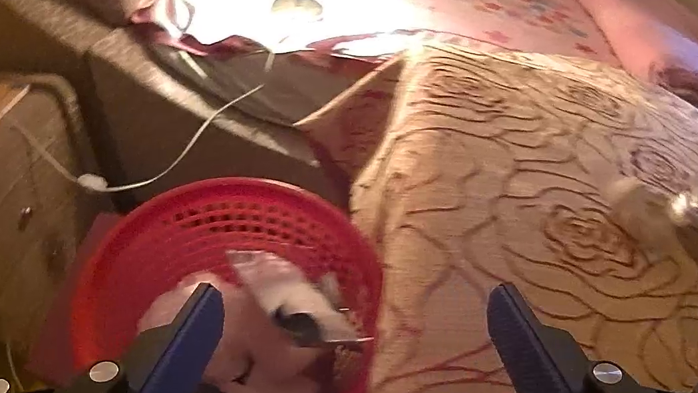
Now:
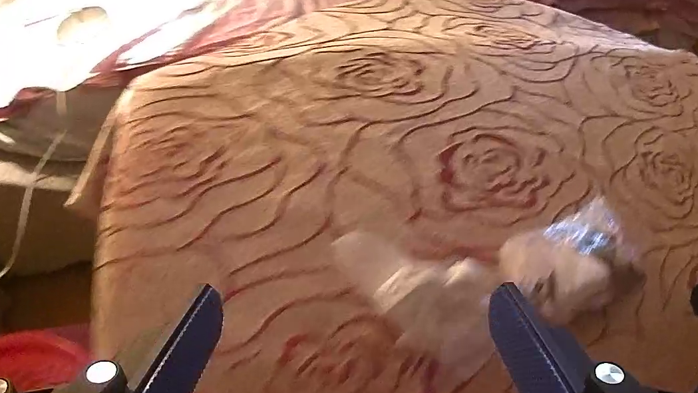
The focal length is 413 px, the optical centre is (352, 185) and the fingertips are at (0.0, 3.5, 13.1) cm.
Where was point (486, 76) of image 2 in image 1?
[655, 124]
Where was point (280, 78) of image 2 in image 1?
[533, 78]
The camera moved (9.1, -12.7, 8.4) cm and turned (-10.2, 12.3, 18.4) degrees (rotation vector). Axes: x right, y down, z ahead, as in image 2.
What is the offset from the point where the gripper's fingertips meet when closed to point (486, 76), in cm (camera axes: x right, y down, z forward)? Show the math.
Same point in image 1: (655, 124)
Lens distortion: too large to triangulate
Depth by eye ≈ 27.6 cm
Right of the camera ≈ 9.6 cm
Down from the camera ≈ -7.8 cm
Offset = (right, down, depth) - fingertips = (9.6, -7.8, 27.6) - (0.0, 3.5, 13.1) = (9.6, -11.3, 14.5) cm
Would the fingertips close on that exact spot? no
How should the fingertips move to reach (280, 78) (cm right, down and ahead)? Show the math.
Same point in image 1: (533, 78)
Lens distortion: too large to triangulate
Depth by eye ≈ 25.9 cm
Right of the camera ≈ -4.7 cm
Down from the camera ≈ -7.0 cm
Offset = (right, down, depth) - fingertips = (-4.7, -7.0, 25.9) - (0.0, 3.5, 13.1) = (-4.7, -10.5, 12.8) cm
Would the fingertips close on that exact spot? no
